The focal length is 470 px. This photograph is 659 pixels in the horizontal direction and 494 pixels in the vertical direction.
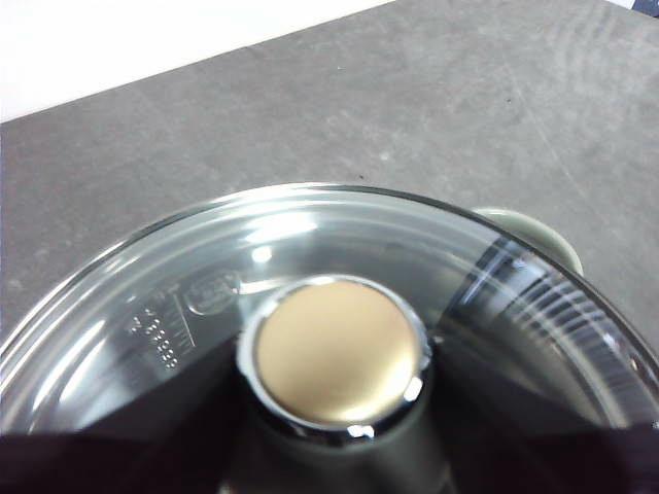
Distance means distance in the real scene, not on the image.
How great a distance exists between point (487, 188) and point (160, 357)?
34.8 centimetres

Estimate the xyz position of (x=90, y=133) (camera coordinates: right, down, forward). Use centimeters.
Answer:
(-25.4, -11.8, 48.3)

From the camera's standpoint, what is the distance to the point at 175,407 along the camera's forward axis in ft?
0.28

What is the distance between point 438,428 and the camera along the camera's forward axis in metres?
0.11

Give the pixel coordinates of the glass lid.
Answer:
[155,298]

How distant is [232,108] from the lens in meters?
0.52

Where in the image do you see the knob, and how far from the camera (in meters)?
(335, 355), 0.099 meters

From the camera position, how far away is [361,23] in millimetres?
654

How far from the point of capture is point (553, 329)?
0.16 meters

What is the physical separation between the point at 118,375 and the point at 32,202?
1.076 feet

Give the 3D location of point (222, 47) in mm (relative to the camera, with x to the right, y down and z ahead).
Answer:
(-145, -254, 596)

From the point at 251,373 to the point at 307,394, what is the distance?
1.3 centimetres

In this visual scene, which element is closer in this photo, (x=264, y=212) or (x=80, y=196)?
(x=264, y=212)

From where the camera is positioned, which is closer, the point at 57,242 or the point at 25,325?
the point at 25,325

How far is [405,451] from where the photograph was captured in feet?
0.33

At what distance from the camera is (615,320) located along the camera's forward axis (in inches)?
6.13

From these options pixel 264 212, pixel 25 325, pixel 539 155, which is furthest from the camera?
pixel 539 155

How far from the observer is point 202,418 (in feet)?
0.31

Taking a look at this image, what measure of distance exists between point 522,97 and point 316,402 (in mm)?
536
